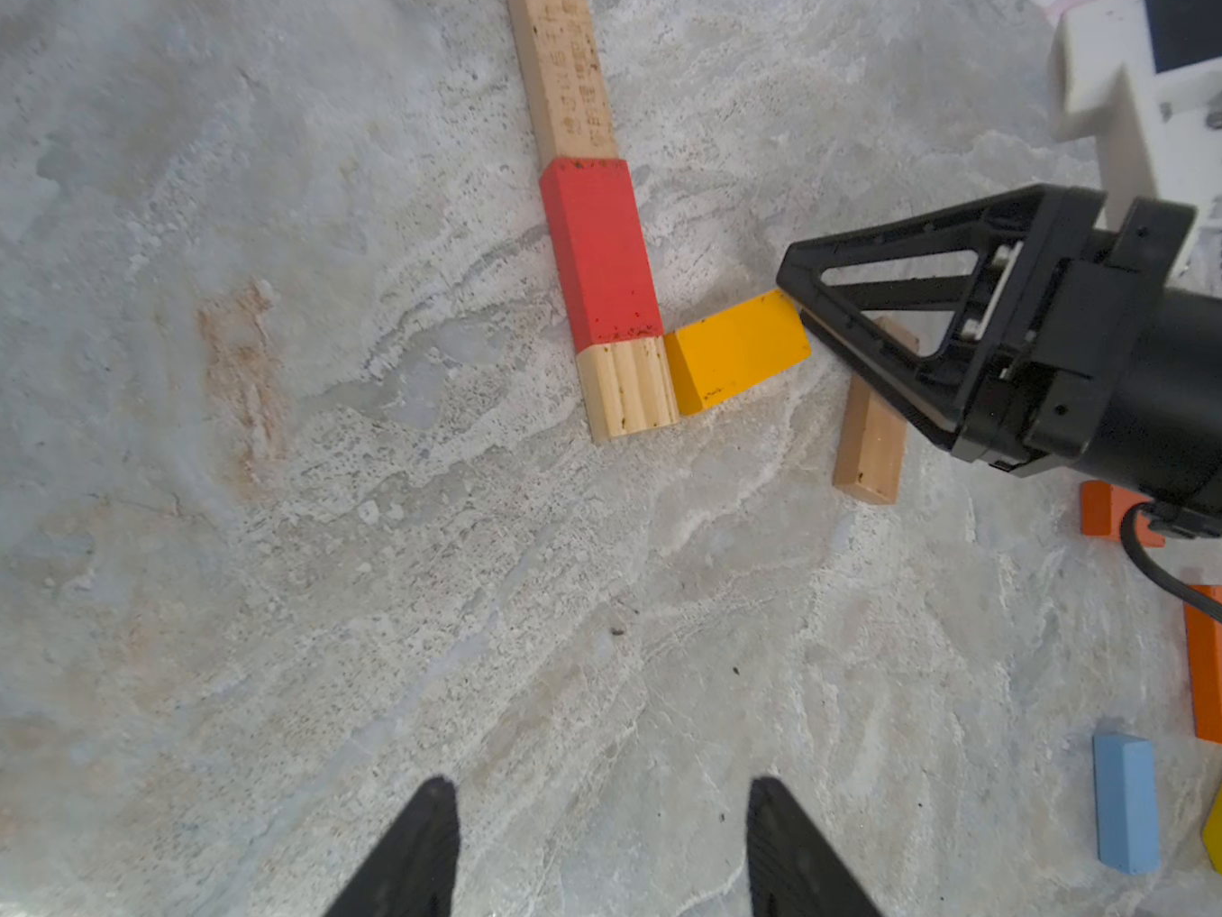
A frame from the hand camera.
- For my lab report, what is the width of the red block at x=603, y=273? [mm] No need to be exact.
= 32
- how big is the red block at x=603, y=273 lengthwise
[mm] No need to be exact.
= 59
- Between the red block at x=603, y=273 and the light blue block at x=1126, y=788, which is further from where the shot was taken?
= light blue block
